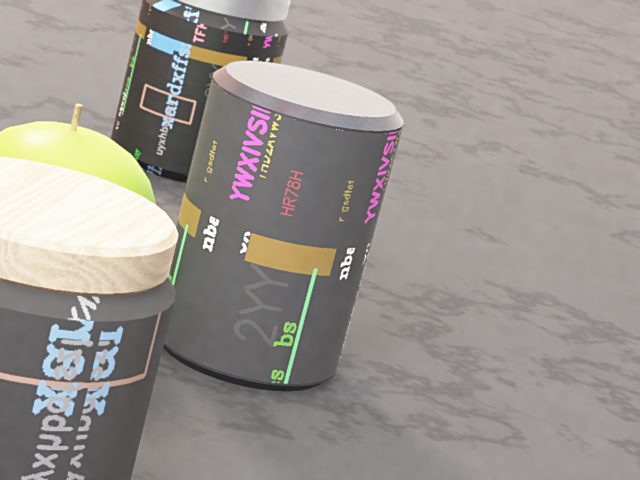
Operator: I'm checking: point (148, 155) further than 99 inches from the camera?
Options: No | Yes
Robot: No
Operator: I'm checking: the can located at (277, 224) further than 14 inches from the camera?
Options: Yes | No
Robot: Yes
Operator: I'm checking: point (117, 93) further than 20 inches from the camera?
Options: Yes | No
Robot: Yes
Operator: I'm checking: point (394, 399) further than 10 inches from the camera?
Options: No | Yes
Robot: Yes
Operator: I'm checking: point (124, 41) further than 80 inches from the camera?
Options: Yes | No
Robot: No
